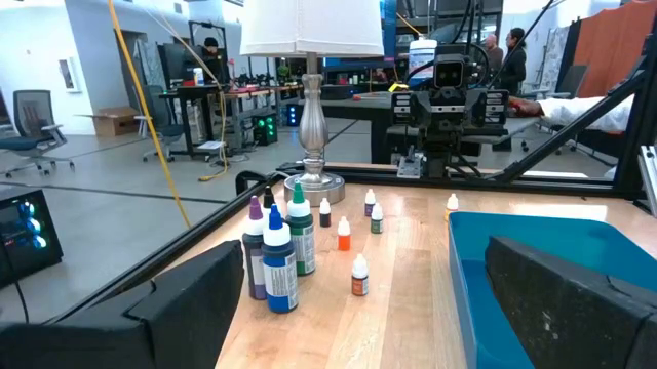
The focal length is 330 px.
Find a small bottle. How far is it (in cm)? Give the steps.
Location: (359, 272)
Endpoints: (360, 254), (360, 295)
Span in pixels = 295 - 254 = 41 px
Physical span ≈ 4.7 cm
Depth = focal length * physical span / span in pixels = 330 * 4.7 / 41 = 37.8 cm
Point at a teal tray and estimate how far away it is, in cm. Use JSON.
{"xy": [585, 241], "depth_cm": 39.0}
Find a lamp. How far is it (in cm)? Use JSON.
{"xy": [293, 29], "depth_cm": 47.0}
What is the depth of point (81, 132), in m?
5.150
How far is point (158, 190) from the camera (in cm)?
309.6
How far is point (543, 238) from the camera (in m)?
0.402
